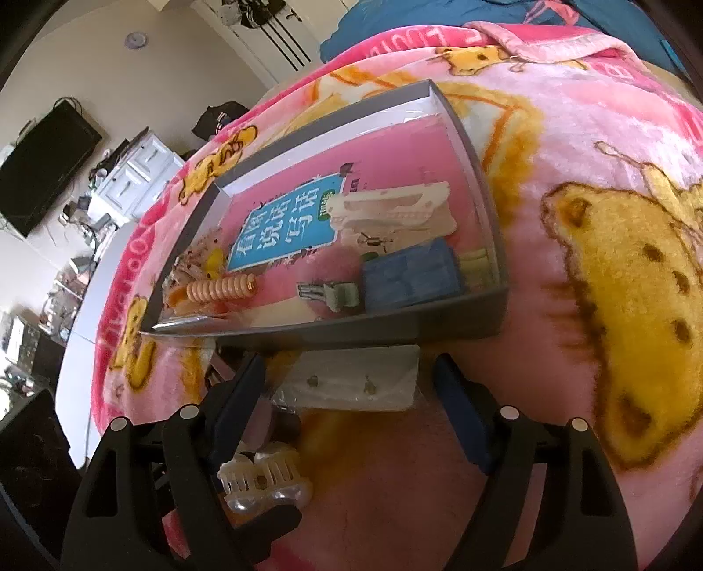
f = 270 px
Please report the distance between the lens and the spot at pixel (254, 373).
Answer: ~10.2cm.
What is the true 3D distance from the spot at pixel (511, 317) to the spot at pixel (501, 113)?
Answer: ~18.4cm.
Is distance camera to the spot at pixel (337, 452) smaller than 7cm? Return a boolean.
Answer: False
Does the camera see the spot at pixel (342, 96) from a shorter distance than the spot at pixel (501, 113)? Return a boolean.
Answer: False
how far away is the spot at pixel (487, 294) from the camera in this shot
Answer: ~8.0cm.
